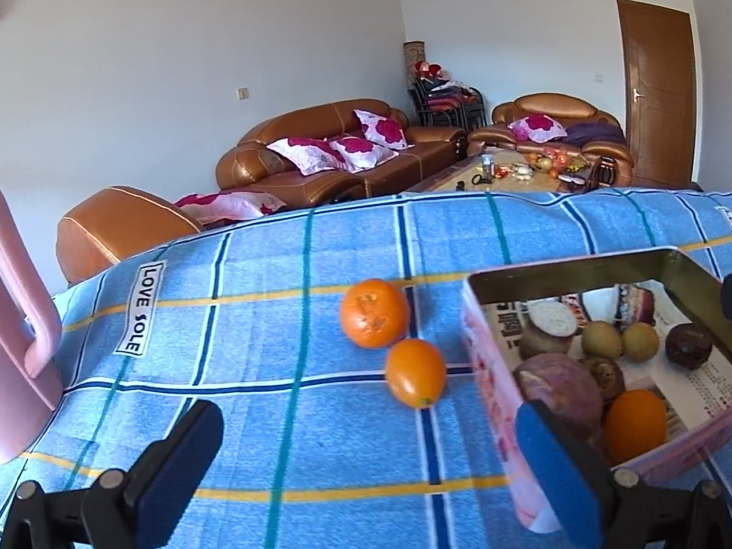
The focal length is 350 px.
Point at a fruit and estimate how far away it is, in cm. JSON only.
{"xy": [372, 309], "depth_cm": 22.4}
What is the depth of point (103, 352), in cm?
25.5
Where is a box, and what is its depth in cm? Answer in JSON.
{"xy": [501, 280], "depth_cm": 22.3}
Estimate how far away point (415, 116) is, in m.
3.731
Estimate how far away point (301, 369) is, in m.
0.231
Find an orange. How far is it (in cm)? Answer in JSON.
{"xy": [636, 419], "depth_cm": 12.2}
